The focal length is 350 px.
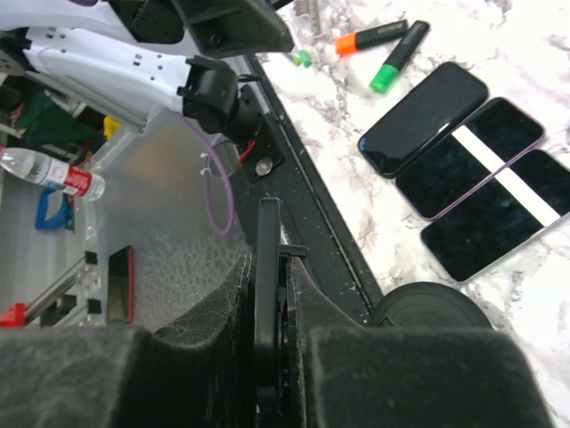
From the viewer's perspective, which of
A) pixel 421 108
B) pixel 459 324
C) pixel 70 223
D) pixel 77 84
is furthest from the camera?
pixel 70 223

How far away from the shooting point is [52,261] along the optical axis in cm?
252.2

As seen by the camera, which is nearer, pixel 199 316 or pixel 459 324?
pixel 199 316

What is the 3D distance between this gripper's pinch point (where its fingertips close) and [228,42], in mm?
148

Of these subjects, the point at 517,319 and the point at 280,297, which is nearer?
the point at 280,297

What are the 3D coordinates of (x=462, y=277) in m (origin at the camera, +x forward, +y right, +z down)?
(0.347, 0.175, 0.061)

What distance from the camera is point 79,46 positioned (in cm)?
43.8

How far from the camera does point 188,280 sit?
58.0 cm

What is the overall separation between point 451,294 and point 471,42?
1.023 feet

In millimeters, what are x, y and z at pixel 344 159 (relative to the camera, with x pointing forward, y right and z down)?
(476, 77, -78)

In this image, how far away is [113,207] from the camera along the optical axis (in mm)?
786

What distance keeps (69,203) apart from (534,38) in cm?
277.4

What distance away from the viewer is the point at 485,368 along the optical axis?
0.031 m

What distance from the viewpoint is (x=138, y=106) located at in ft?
2.589

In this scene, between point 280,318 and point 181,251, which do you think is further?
point 181,251

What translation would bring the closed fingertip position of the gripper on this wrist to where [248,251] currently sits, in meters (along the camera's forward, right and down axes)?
(0.375, -0.052, 0.032)

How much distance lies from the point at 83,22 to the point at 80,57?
8.6cm

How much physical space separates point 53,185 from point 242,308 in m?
0.834

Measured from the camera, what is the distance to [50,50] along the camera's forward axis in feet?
1.409

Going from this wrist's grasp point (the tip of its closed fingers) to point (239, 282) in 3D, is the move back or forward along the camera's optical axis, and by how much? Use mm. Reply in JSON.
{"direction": "back", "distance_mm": 42}

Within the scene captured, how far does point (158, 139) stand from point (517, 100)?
65.7cm

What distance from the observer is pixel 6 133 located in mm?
2186

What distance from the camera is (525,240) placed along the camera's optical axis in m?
0.326

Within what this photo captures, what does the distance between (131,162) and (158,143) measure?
9.9cm

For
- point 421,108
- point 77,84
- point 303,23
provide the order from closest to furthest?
point 421,108, point 303,23, point 77,84

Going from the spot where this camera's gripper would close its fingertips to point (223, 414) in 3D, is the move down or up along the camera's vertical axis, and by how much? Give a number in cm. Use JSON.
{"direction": "down", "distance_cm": 1.8}

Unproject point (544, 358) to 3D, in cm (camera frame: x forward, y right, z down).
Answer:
(30.0, 22.3, 12.4)
